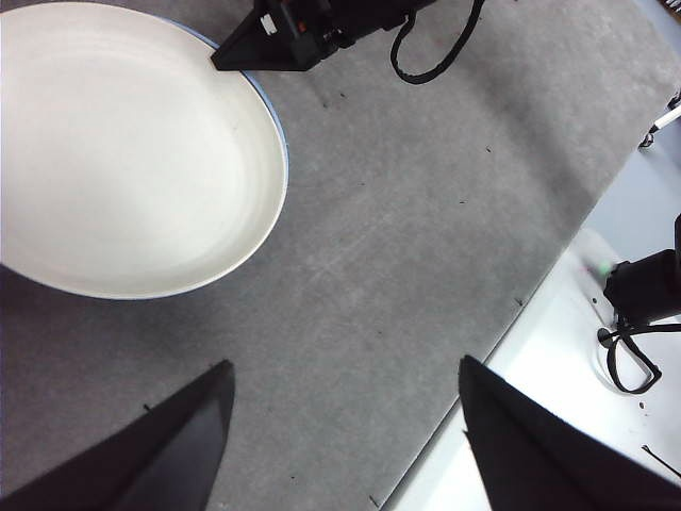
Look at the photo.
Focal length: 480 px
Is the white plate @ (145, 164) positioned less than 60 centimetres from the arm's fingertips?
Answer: Yes
